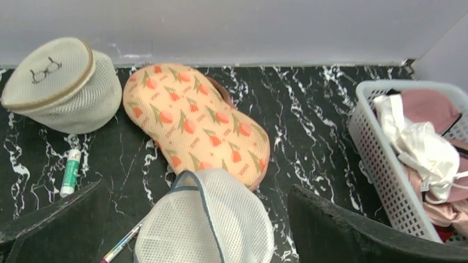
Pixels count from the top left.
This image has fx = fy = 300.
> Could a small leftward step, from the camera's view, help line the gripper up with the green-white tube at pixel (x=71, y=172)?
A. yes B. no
A
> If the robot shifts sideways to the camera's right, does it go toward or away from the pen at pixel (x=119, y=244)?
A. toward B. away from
B
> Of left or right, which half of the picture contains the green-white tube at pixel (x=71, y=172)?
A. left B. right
A
